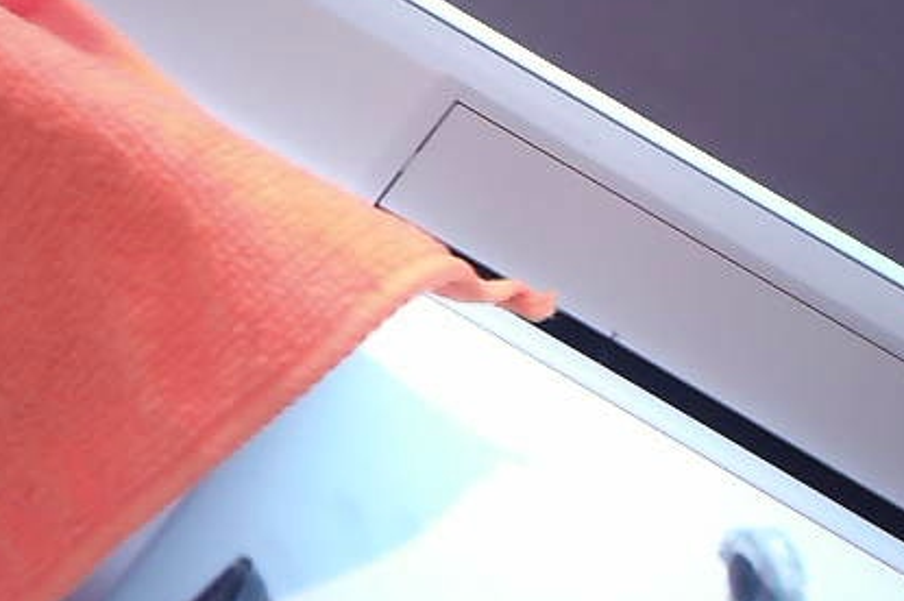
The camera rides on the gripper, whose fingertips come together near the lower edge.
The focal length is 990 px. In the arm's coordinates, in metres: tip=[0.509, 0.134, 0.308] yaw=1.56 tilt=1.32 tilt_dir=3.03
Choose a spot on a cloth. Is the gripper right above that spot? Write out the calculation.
Cloth: pixel (125, 284)
Spot straight below the gripper: below the picture
Error right in the picture ~ -0.054 m
Error up in the picture ~ 0.064 m
Picture right, in the arm's axes = (cos(yaw), sin(yaw)) = (cos(1.56), sin(1.56)) = (0.011, 1.000)
Picture up, in the arm's axes = (-sin(yaw), cos(yaw)) = (-1.000, 0.011)
Move = error right * picture right + error up * picture up = -0.054 * (0.011, 1.000) + 0.064 * (-1.000, 0.011) = (-0.065, -0.053) m
New position = tip + move = (0.509, 0.134) + (-0.065, -0.053) = (0.444, 0.081) m
Distance to move = sqrt((-0.065)**2 + (-0.053)**2) = 0.084 m
Lined up (within 0.02 m)? 0.084 >= 0.02, so no
